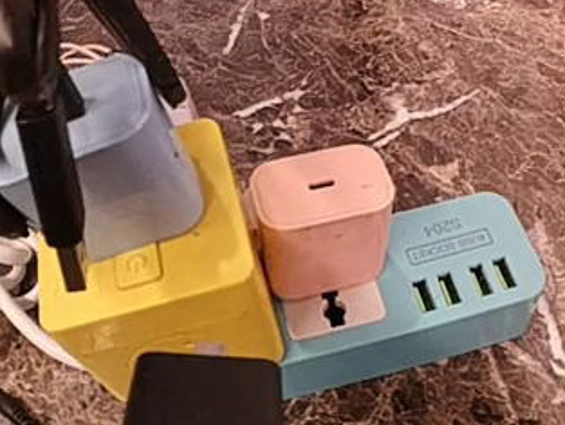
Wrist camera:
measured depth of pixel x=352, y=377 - 21.8 cm
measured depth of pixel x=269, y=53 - 34.9 cm
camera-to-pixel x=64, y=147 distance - 10.5 cm
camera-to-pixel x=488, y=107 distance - 30.4 cm
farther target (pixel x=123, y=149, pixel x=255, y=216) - Pixel x=255, y=216
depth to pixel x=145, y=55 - 13.6 cm
